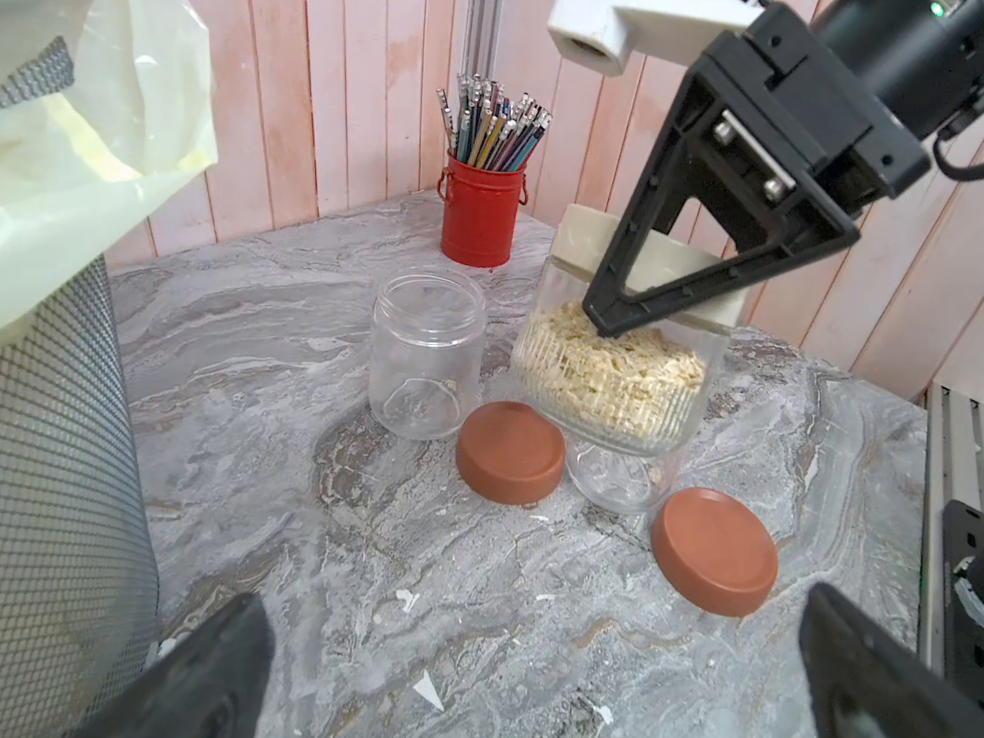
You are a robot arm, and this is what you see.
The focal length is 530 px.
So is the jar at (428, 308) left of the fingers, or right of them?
Left.
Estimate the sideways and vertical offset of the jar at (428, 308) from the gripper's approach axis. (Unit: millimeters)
Left 76 mm; down 77 mm.
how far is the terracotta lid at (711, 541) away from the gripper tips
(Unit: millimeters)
~300 mm.
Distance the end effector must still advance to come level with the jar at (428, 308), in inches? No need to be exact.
~11 in.
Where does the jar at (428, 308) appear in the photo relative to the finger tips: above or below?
Above.
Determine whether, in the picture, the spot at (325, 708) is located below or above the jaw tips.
Below.
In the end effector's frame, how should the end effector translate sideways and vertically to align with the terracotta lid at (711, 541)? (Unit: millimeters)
Right 117 mm; down 201 mm.
